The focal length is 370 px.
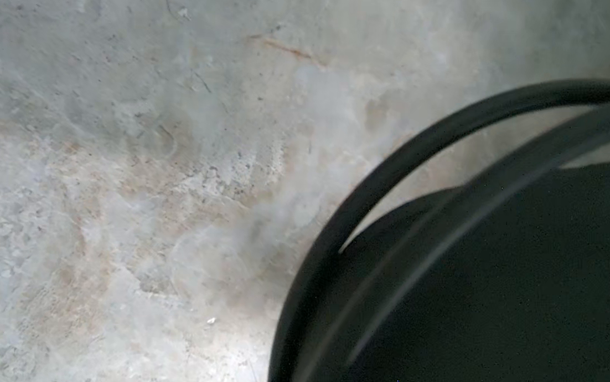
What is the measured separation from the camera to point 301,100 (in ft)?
0.497

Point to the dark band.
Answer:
(561, 283)

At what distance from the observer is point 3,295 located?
131mm

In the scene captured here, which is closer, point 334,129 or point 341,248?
point 341,248

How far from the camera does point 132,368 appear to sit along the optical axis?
0.147 metres

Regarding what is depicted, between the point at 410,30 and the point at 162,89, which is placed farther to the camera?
the point at 410,30

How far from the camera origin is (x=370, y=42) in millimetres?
156

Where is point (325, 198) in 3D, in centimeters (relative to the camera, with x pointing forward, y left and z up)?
(15.9, -0.8, -0.3)

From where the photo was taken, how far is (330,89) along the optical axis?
154 mm

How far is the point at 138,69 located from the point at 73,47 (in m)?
0.022

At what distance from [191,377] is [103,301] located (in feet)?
0.155

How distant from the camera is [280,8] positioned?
0.475ft

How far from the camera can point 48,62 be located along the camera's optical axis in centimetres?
12.6

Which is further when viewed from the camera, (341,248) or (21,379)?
(21,379)

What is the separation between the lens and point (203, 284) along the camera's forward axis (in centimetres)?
15.0

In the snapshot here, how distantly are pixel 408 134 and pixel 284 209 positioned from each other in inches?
2.45

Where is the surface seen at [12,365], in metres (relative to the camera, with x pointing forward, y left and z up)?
(0.135, 0.113, -0.063)

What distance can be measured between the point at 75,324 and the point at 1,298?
27mm
